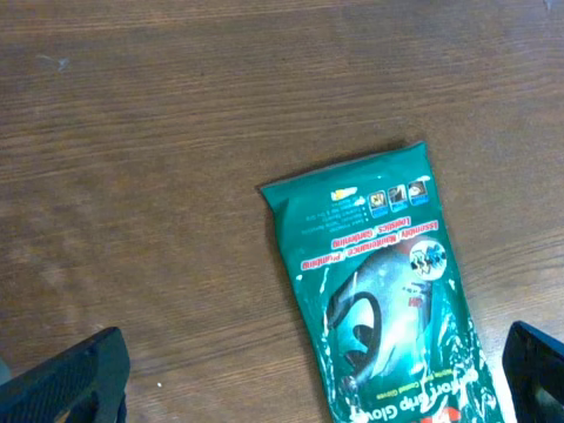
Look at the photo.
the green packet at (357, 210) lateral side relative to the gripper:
Right
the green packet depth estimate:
0.301 m
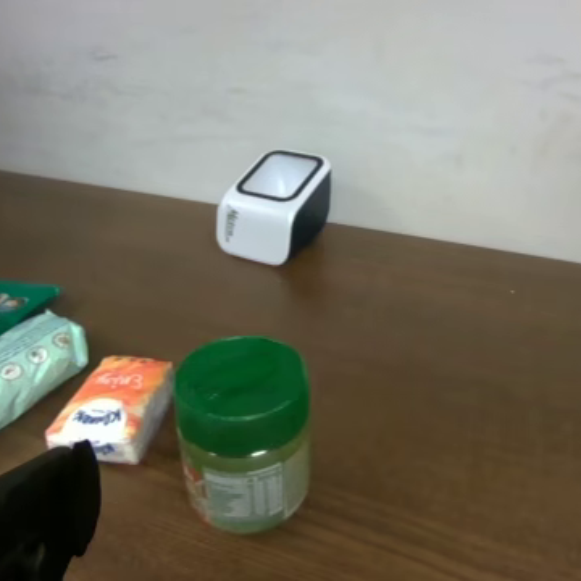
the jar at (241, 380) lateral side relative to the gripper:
Left
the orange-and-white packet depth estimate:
0.310 m
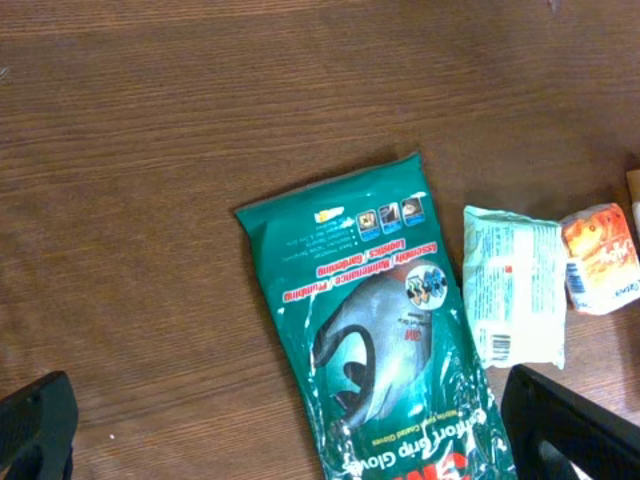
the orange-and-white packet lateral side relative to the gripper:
Right
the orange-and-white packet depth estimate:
0.326 m
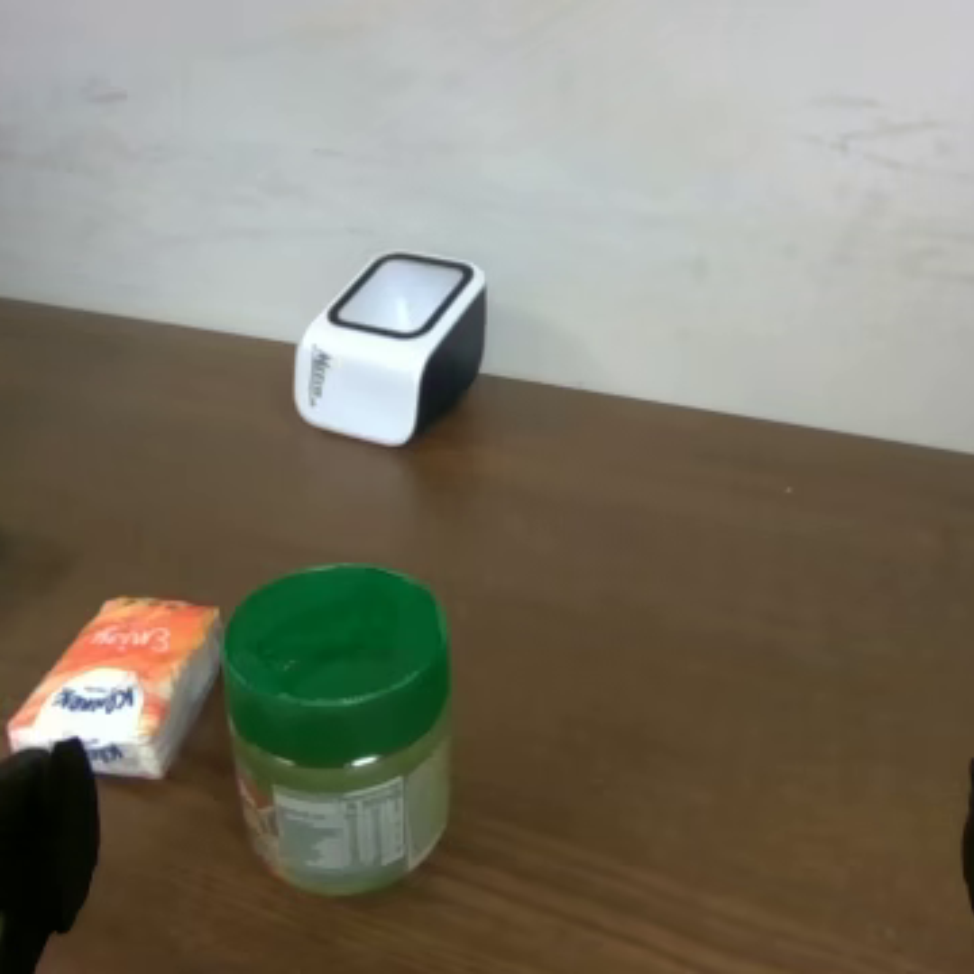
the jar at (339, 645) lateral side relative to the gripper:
Left
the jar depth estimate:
0.250 m
